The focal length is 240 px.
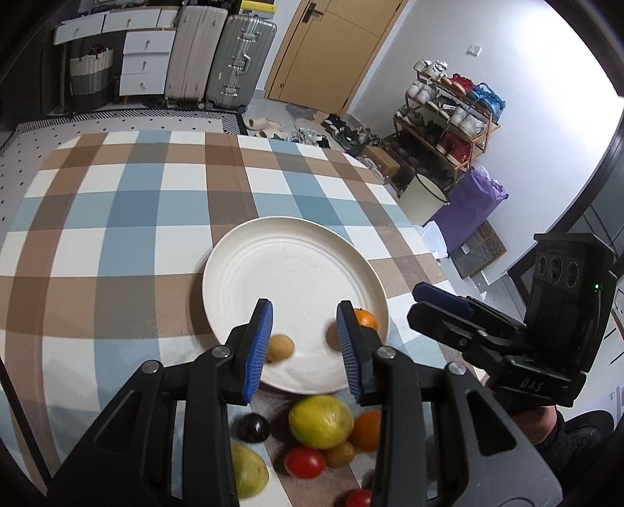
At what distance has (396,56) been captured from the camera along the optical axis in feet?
5.701

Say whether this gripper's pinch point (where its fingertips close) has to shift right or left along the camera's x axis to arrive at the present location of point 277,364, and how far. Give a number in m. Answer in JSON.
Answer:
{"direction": "left", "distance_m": 0.025}

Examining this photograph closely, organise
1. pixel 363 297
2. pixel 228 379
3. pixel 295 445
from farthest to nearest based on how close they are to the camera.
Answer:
pixel 363 297, pixel 295 445, pixel 228 379

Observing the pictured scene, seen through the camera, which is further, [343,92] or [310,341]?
[343,92]

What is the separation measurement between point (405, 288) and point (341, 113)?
2.614 meters

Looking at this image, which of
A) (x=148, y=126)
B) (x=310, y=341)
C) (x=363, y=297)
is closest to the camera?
(x=310, y=341)

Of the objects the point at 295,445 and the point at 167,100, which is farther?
the point at 167,100

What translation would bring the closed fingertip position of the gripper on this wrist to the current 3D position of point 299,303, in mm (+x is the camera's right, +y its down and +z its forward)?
(-5, 26, 116)

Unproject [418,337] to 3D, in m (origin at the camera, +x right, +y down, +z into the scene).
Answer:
(0.152, 0.125, 0.279)

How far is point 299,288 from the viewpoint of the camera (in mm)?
257

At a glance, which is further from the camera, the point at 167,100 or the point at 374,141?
the point at 374,141

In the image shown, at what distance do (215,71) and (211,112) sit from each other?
308 millimetres

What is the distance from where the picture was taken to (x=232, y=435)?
140 millimetres

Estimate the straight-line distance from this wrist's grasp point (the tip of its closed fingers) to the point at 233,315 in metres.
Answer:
0.105

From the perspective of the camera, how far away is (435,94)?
48.98 inches

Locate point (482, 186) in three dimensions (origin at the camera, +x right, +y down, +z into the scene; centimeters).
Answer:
(99.2, -32.8, 104.5)

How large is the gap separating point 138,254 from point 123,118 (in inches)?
60.52

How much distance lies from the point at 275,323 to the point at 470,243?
1.514 metres

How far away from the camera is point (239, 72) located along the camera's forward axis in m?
1.287

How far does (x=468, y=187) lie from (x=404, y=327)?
1240 mm

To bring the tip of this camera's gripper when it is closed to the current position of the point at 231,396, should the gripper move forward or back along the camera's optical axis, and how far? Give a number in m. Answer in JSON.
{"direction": "back", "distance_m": 0.068}

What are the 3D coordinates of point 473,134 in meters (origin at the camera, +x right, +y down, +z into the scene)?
(1.012, -0.663, 1.071)

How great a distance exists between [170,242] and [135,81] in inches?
66.57

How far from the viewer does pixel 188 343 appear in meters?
0.178

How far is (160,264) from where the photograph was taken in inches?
8.33

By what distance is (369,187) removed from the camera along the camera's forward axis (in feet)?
1.625

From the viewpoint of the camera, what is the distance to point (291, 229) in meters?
0.288
